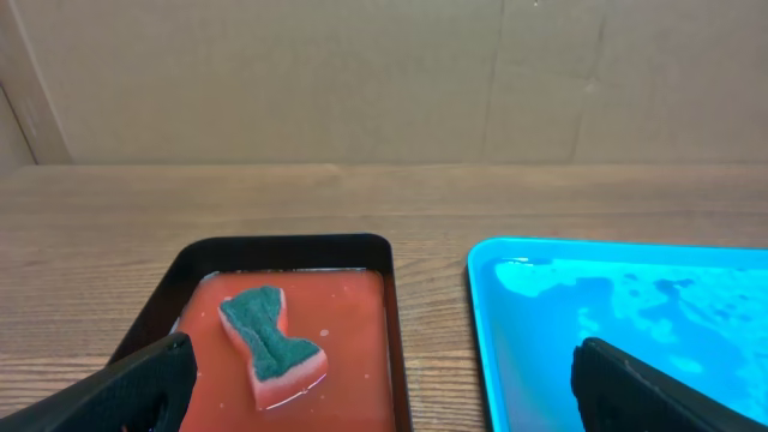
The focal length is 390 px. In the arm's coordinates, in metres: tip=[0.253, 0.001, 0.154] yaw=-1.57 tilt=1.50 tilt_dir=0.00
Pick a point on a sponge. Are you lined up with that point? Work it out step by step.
Sponge: at (286, 361)
Going straight down, the gripper lands: below the image
Error right in the image ≈ -0.061 m
Error up in the image ≈ 0.108 m
Image right, in the arm's axes = (cos(yaw), sin(yaw)) = (cos(-1.57), sin(-1.57)) = (0.001, -1.000)
Image up, in the arm's axes = (-sin(yaw), cos(yaw)) = (1.000, 0.001)
Move = error right × image right + error up × image up = -0.061 × (0.001, -1.000) + 0.108 × (1.000, 0.001) = (0.108, 0.061) m
New position = tip + move = (0.253, 0.001) + (0.108, 0.061) = (0.361, 0.062) m
Distance to move = √(0.108² + 0.061²) = 0.124 m
Lined up (within 0.02 m)? 0.124 ≥ 0.02, so no
